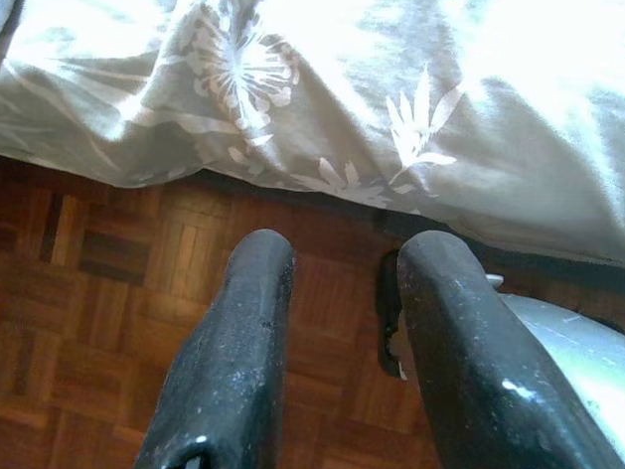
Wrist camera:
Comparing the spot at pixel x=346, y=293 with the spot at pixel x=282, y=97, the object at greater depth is the spot at pixel x=346, y=293.
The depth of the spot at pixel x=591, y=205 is nineteen centimetres.
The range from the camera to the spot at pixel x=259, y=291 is seven centimetres.
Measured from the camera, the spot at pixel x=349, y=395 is sixty-nine centimetres away.
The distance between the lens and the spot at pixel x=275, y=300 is seven centimetres.
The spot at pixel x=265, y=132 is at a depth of twenty-one centimetres.
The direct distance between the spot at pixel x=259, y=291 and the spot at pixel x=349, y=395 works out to sixty-seven centimetres.
